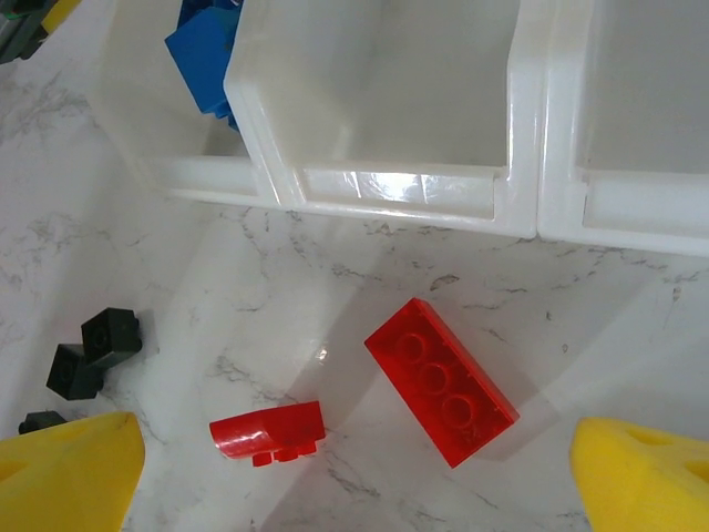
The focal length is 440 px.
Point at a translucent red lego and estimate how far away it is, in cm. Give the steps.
Location: (454, 399)
Endpoints: (392, 317), (486, 443)
Apparent span = sqrt((486 - 392)^2 + (443 - 317)^2) = 157 px
Physical span: about 6.3 cm
Distance from the camera = focal length * physical span / apparent span = 440 * 6.3 / 157 = 17.7 cm
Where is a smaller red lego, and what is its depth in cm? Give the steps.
Location: (284, 432)
Endpoints: (216, 446), (324, 426)
Apparent span = sqrt((324 - 216)^2 + (446 - 426)^2) = 110 px
Physical span: about 5.3 cm
Distance from the camera = focal length * physical span / apparent span = 440 * 5.3 / 110 = 21.2 cm
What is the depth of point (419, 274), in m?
0.216
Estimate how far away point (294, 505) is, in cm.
22.6
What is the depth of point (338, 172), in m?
0.193
